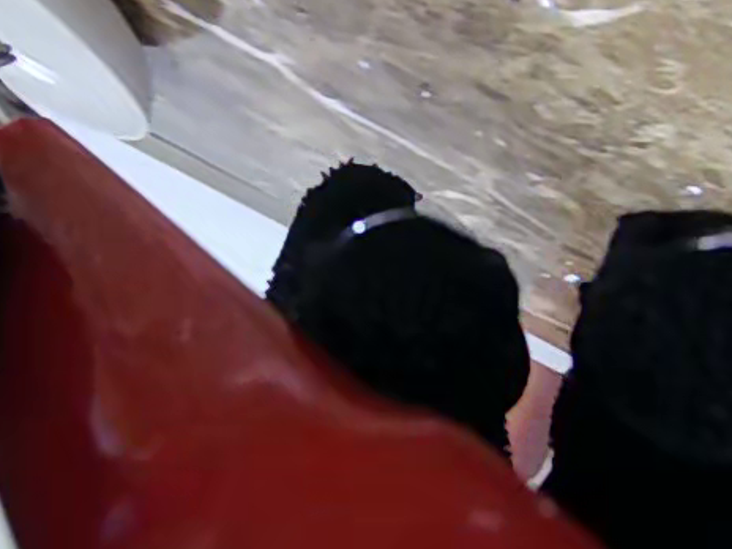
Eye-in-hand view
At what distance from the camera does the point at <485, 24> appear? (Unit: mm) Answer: 240 mm.
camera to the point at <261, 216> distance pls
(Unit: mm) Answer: 693 mm.
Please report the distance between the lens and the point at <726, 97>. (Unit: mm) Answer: 213 mm.
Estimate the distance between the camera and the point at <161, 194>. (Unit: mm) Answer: 700 mm.
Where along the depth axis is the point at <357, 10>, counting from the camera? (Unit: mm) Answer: 268 mm.
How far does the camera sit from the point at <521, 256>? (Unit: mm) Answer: 417 mm.
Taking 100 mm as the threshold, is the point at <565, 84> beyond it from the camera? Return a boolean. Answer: True
